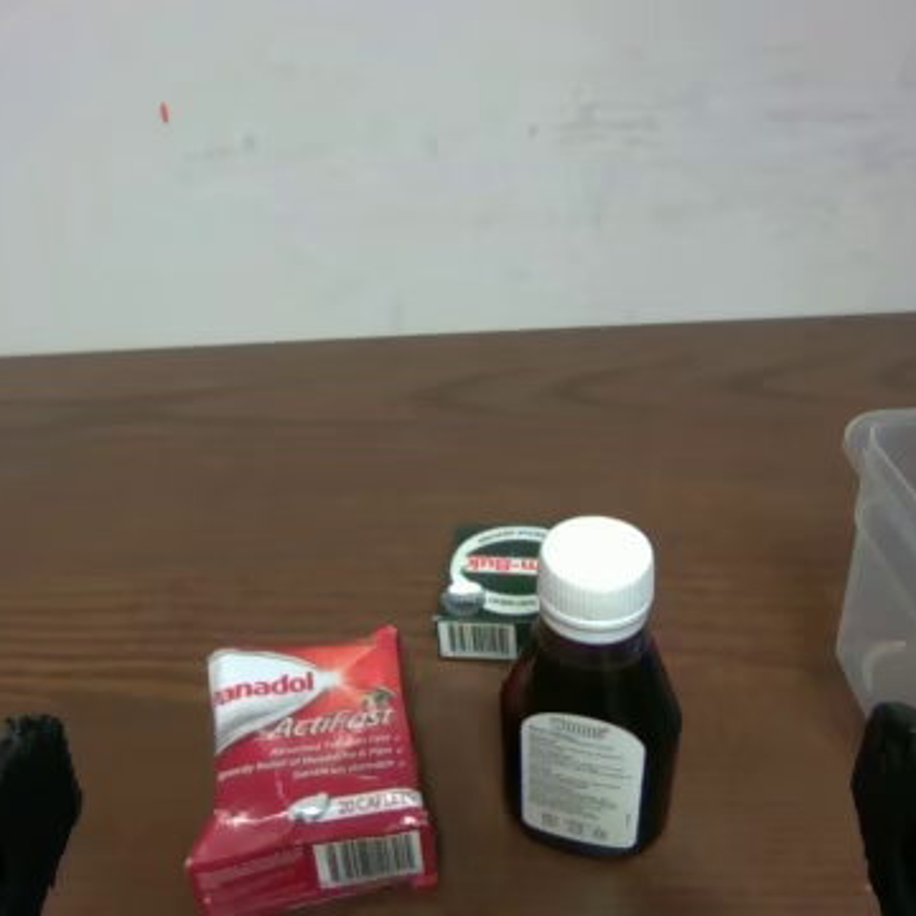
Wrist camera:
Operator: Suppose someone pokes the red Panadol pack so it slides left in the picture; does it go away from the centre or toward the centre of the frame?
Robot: away from the centre
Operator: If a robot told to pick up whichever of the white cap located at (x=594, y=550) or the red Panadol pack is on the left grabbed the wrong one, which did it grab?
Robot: the white cap
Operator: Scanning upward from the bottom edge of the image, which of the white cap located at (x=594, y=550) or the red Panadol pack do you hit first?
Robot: the red Panadol pack
